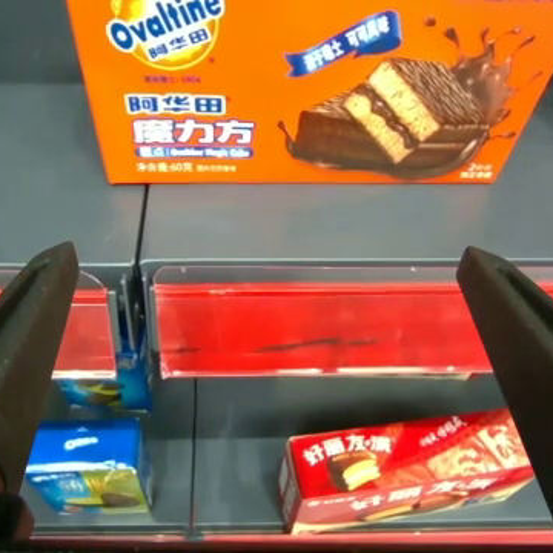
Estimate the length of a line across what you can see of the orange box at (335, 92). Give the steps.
Actual span: about 17.6 cm
Opposite edges: (88, 92), (541, 92)
Span in pixels = 541 - 88 = 453 px
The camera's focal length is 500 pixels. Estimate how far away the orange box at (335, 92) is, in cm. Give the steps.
Distance = focal length * actual span / span in pixels = 500 * 17.6 / 453 = 19.4 cm
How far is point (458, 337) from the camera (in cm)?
20.7
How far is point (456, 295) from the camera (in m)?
0.196
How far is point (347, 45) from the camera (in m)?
0.181
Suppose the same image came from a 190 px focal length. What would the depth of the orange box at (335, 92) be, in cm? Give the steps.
Distance = focal length * actual span / span in pixels = 190 * 17.6 / 453 = 7.4 cm
